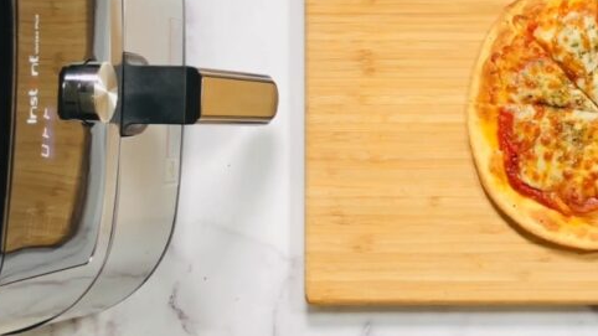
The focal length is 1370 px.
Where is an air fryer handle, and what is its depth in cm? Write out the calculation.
Pixel: (192, 97)
Edge pixels: (120, 96), (278, 97)
Span in the image = sqrt((278 - 120)^2 + (97 - 96)^2) = 158 px
Physical span: about 9.4 cm
Distance = focal length * physical span / span in the image = 1370 * 9.4 / 158 = 81.5 cm
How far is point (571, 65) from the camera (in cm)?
100.2
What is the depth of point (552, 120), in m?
1.002
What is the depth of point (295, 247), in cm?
104.5
